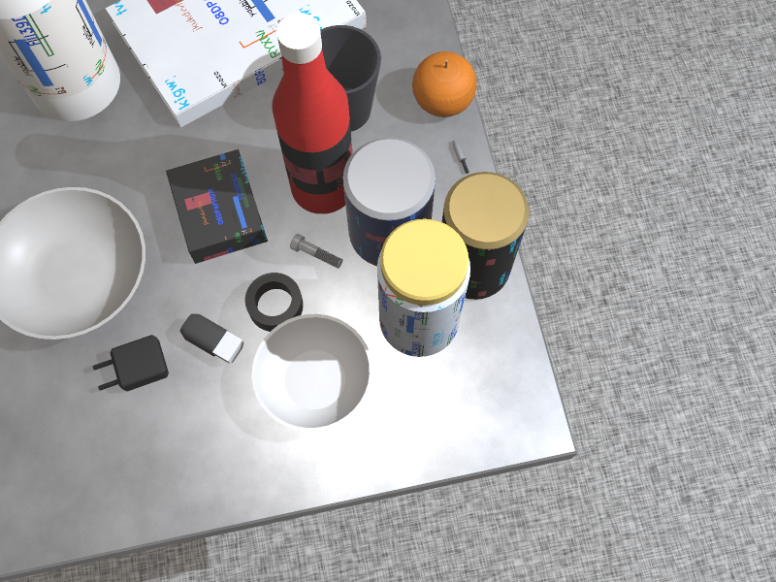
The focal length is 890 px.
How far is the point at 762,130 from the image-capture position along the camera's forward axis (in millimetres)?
1550

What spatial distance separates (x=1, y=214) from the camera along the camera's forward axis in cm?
82.1

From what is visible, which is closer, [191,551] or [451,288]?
[451,288]

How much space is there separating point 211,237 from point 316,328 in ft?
0.41

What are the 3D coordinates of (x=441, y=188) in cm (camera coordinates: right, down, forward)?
(5.0, -9.5, 82.8)

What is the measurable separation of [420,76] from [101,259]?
0.33 meters

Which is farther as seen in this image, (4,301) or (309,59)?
(4,301)

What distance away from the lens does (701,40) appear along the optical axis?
1615 millimetres

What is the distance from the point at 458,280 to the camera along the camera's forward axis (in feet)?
2.11

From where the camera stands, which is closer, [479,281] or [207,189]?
[479,281]

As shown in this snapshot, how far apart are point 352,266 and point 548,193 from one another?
78.3 centimetres

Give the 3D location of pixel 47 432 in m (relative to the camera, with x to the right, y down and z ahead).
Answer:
(-0.287, 0.119, 0.750)

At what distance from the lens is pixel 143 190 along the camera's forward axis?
82.9 cm

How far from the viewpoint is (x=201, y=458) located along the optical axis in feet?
2.44

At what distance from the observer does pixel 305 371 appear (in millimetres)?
764

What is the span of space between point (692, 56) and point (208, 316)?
1167 millimetres

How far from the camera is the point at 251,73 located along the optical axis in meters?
0.85
